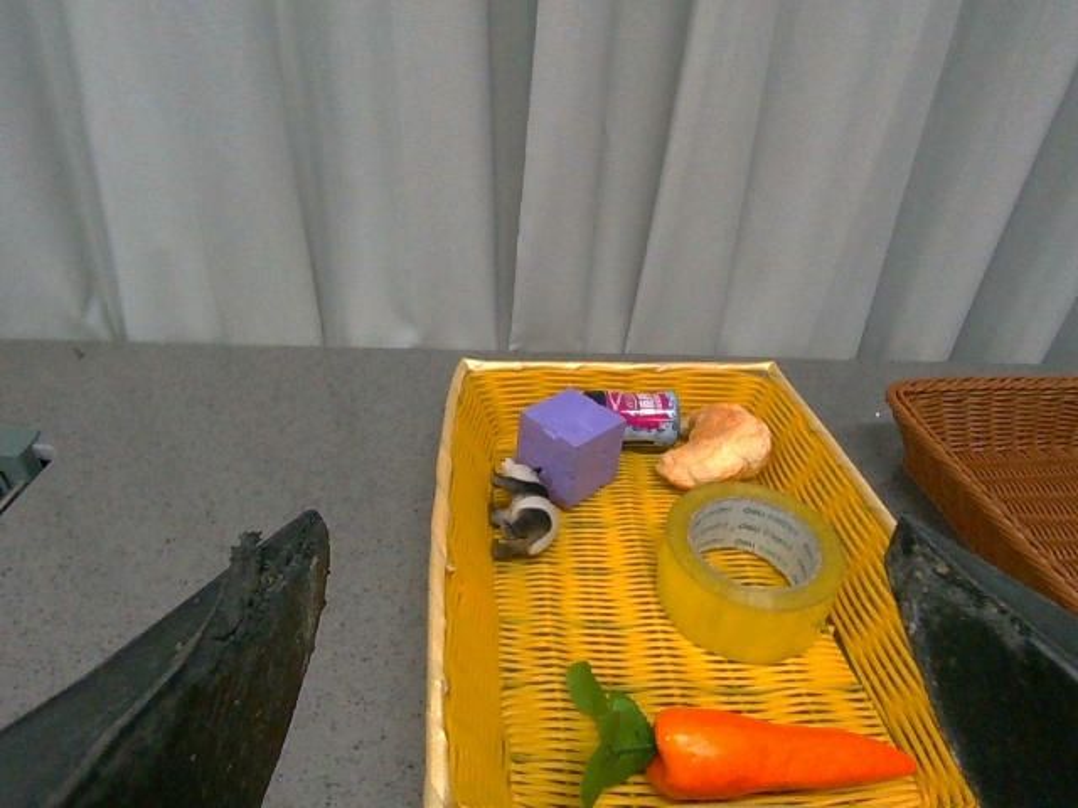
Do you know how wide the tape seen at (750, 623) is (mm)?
It's about 102mm across.
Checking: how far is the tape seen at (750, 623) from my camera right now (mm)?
383mm.
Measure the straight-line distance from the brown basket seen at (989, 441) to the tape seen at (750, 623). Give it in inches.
Roughly 14.5in in a straight line.
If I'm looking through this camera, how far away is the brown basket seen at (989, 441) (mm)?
597mm, roughly.
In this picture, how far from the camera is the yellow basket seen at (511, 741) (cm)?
Close to 34.7cm.
